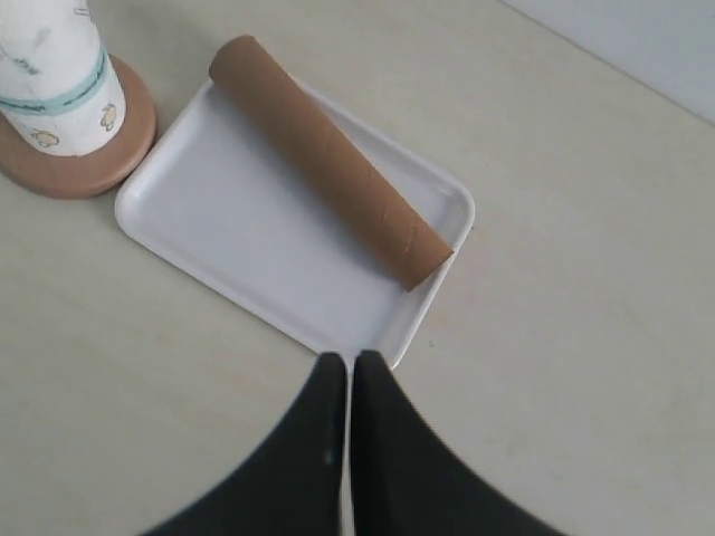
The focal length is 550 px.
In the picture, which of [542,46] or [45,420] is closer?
[45,420]

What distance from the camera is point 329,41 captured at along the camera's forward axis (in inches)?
21.32

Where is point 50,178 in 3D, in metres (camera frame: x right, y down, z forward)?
(-0.237, -0.052, 0.432)

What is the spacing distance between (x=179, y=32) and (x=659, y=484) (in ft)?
1.900

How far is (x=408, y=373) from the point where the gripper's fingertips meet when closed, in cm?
34.7

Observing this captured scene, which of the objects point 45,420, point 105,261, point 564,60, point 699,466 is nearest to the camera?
point 45,420

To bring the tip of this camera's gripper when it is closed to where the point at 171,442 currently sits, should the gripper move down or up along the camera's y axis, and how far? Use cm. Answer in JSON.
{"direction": "down", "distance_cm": 11.4}

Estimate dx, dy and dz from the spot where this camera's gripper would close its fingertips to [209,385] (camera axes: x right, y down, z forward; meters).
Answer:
(-0.112, 0.076, 0.305)

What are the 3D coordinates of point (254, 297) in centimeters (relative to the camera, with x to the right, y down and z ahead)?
(-8.3, 4.3, 45.2)

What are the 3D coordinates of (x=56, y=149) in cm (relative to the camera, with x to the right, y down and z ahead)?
(-22.8, -7.3, 42.4)

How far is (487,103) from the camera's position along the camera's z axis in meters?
0.553

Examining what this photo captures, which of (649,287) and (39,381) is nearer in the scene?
(39,381)

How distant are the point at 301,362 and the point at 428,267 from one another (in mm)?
128

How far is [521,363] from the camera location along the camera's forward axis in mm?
477

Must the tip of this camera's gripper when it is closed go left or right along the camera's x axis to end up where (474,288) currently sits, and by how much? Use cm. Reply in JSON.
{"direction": "right", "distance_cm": 10.6}

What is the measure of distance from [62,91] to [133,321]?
17.4 cm

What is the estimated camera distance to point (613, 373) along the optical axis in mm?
490

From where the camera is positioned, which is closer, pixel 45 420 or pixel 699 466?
pixel 45 420

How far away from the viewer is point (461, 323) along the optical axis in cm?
47.8

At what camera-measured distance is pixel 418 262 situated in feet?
1.428

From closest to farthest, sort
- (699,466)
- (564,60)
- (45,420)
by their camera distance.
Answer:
(45,420)
(699,466)
(564,60)

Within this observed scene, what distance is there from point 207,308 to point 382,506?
396 mm

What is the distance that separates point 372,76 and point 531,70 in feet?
0.559

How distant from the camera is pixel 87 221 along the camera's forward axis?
1.467 feet

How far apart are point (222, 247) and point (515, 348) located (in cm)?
26.6

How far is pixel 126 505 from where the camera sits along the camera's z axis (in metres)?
0.392

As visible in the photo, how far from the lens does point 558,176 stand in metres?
0.542
